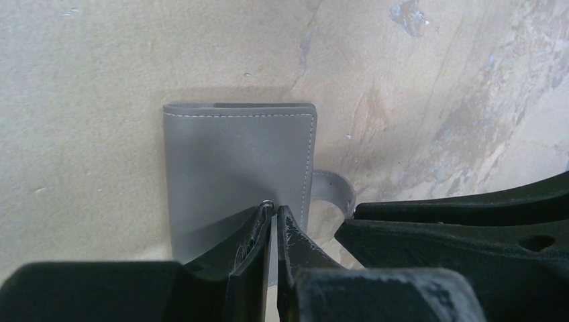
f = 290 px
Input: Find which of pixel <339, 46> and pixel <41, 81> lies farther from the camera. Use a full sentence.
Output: Depth comparison of pixel <339, 46> and pixel <41, 81>: the farther is pixel <339, 46>.
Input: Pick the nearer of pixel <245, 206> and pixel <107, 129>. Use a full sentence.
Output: Checking pixel <245, 206> against pixel <107, 129>, the one with less depth is pixel <107, 129>.
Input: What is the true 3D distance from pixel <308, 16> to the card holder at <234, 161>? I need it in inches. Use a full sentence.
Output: Pixel <308, 16> and the card holder at <234, 161> sit about 3.4 inches from each other.
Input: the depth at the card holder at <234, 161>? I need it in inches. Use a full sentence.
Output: The range from the camera to the card holder at <234, 161> is 5.6 inches.
